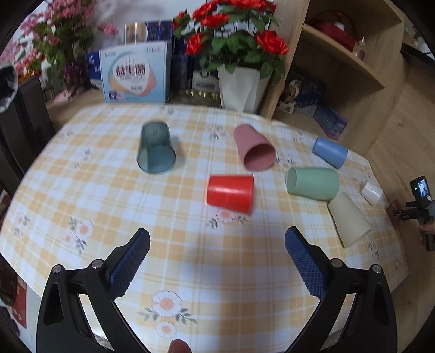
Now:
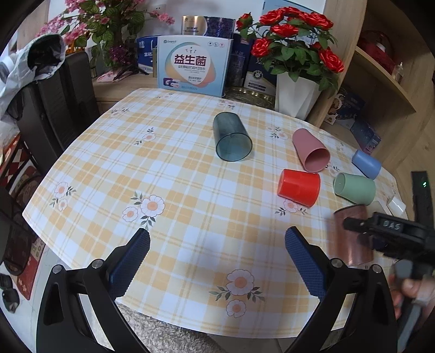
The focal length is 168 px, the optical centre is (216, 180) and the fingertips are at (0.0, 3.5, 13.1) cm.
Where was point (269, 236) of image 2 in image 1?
[197, 252]
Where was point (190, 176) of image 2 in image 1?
[116, 195]
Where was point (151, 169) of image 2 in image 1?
[84, 192]
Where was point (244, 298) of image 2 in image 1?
[172, 319]
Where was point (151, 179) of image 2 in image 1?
[84, 203]
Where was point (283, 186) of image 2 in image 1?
[209, 195]
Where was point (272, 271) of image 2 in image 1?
[200, 291]
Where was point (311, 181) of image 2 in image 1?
[241, 185]
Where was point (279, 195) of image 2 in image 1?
[210, 205]
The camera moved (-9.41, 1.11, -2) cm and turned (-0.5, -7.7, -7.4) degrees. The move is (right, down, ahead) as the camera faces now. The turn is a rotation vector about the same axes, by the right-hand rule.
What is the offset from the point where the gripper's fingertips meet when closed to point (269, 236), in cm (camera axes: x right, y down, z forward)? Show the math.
In image 1: (197, 252)
Lens distortion: too large to triangulate
Estimated depth: about 24.5 cm
Right of the camera: about 8.4 cm
Down from the camera: about 8.8 cm
From the fingertips = (right, down, depth) - fingertips = (8.4, 8.8, 24.5) - (0.0, 3.5, 13.1) = (8.4, 5.3, 11.4) cm
Is that point where the fingertips would close? no
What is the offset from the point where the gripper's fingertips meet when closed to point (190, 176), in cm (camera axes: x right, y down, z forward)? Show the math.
In image 1: (116, 195)
Lens distortion: too large to triangulate
Estimated depth: about 29.6 cm
Right of the camera = (x - centre x) * depth / focal length = (190 - 216) * 29.6 / 168 = -4.6 cm
Down from the camera = (y - centre y) * depth / focal length = (176 - 180) * 29.6 / 168 = -0.7 cm
From the fingertips = (right, down, depth) - fingertips = (-4.6, -0.7, 29.6) - (0.0, 3.5, 13.1) = (-4.6, -4.2, 16.5) cm
Is that point where the fingertips would close? no
